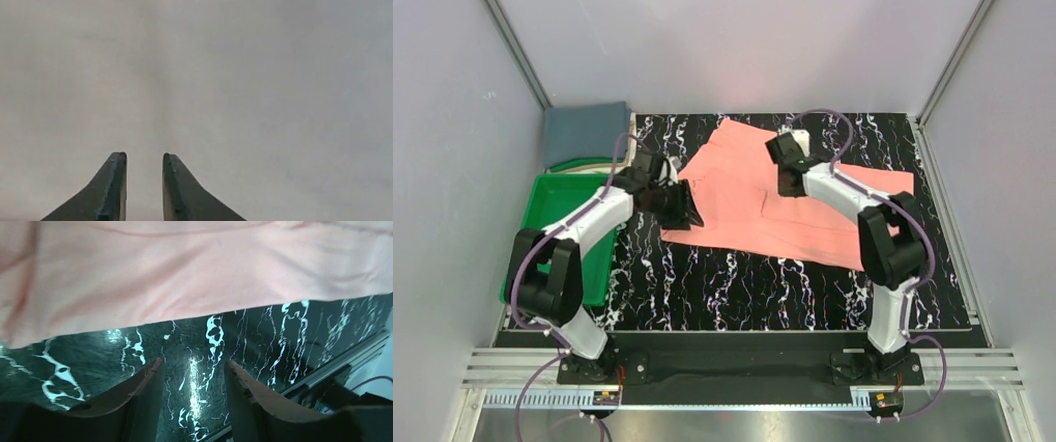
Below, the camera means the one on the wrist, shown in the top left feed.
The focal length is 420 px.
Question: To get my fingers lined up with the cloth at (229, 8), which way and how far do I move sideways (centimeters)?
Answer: right by 4.2 cm

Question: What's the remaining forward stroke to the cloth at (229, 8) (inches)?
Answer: ~3.5 in

